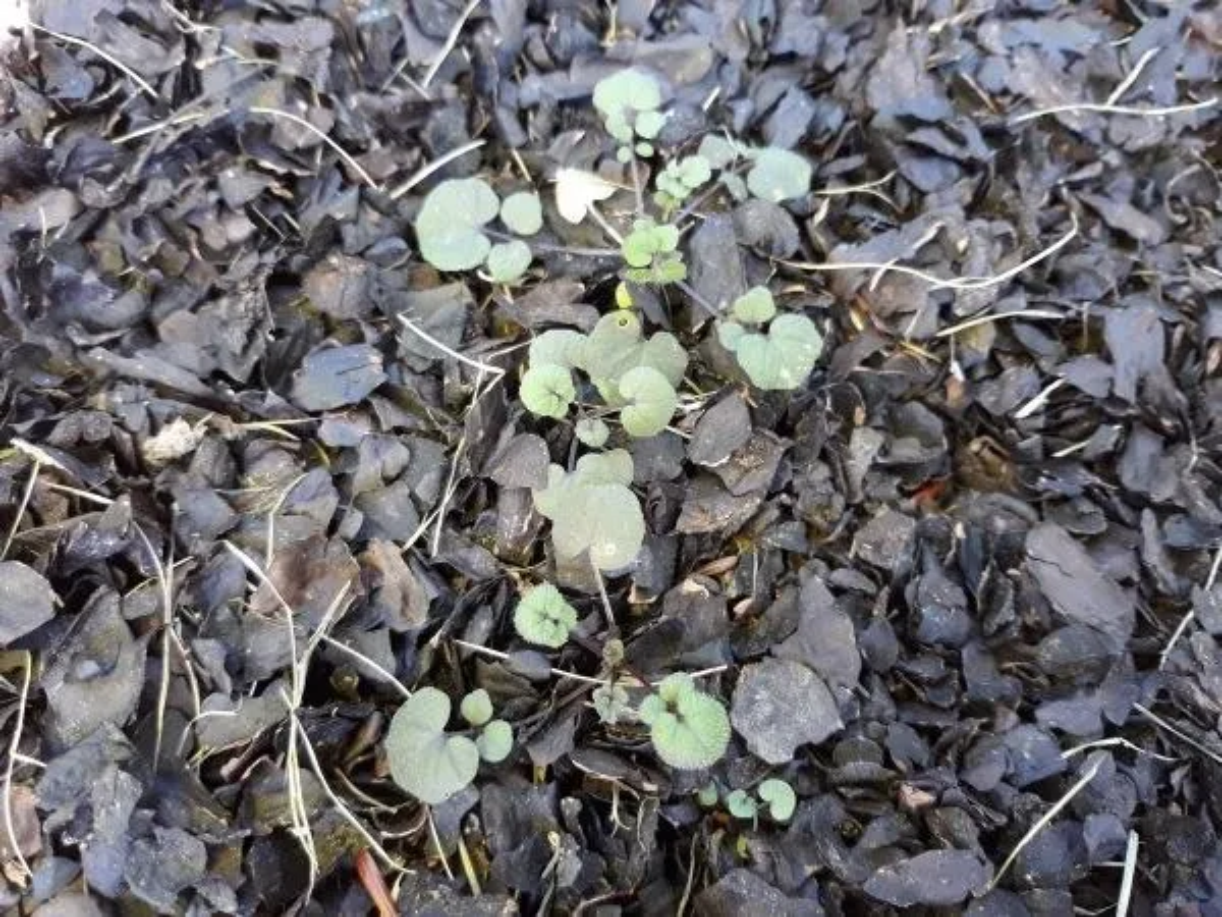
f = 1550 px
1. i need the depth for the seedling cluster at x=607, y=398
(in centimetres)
About 30.3 centimetres
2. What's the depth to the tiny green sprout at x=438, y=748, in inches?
About 11.1 inches
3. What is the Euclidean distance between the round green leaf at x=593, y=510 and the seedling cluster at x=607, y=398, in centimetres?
About 2.4 centimetres
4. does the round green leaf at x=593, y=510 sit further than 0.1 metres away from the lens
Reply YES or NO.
YES
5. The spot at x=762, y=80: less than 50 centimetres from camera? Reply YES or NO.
YES
